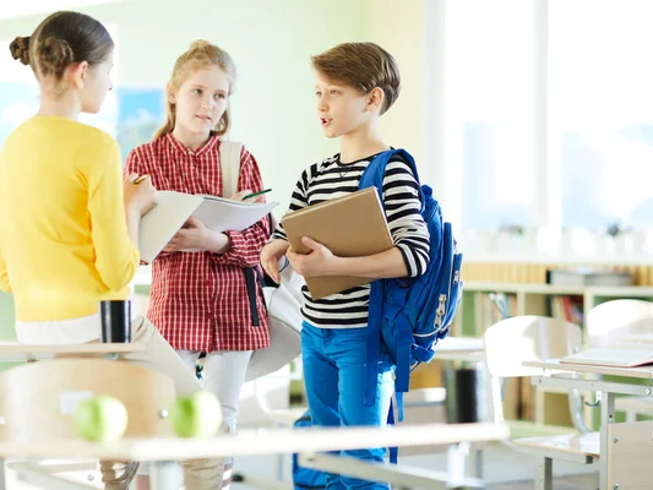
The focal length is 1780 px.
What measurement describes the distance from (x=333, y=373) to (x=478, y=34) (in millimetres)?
7319

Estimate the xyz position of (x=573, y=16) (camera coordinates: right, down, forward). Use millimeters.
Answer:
(1453, -1342, 10463)

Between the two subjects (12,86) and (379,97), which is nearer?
(379,97)

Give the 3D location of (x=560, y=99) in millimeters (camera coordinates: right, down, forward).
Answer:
(1384, -858, 10537)

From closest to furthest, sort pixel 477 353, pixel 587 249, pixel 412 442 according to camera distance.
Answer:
pixel 412 442, pixel 477 353, pixel 587 249

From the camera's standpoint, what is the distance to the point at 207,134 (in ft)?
16.1

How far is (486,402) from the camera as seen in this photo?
6238mm

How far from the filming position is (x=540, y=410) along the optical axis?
9663 mm

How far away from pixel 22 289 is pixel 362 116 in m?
0.95

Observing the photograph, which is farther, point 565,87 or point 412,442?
point 565,87

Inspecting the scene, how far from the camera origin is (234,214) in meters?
4.59

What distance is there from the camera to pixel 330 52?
432 cm

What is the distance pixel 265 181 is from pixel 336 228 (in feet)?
26.5

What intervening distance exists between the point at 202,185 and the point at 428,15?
22.2ft

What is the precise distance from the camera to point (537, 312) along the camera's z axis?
10.0 metres

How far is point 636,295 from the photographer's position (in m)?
9.17

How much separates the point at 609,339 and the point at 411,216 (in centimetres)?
361

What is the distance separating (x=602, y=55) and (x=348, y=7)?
266 centimetres

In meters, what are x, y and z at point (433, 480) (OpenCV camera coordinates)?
(0.17, 0.37, 2.79)

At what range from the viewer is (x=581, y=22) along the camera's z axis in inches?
409

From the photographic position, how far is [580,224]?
10.5m

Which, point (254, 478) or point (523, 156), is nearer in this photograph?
point (254, 478)

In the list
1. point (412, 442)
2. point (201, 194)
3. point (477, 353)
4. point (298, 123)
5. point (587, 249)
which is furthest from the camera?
point (298, 123)
